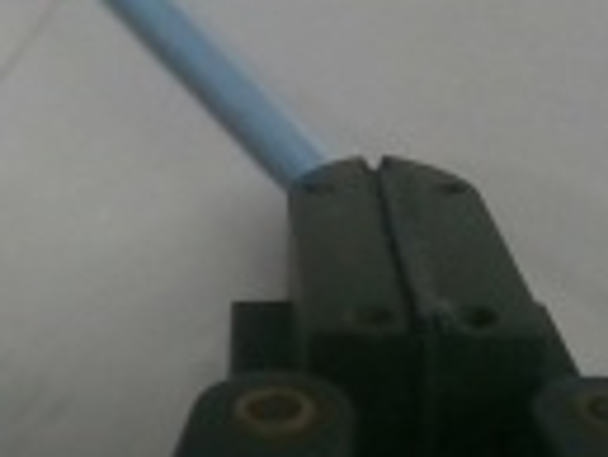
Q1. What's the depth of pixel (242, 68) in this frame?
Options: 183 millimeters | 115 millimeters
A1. 115 millimeters

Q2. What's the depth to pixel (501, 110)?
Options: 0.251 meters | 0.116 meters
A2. 0.116 meters

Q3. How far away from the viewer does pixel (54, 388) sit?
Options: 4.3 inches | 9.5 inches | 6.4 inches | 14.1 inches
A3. 4.3 inches

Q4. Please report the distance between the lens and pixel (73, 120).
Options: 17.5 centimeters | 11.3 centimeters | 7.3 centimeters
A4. 11.3 centimeters

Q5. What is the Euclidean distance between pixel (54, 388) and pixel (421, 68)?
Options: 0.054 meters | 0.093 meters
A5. 0.054 meters

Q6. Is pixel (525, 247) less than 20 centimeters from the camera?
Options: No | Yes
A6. Yes

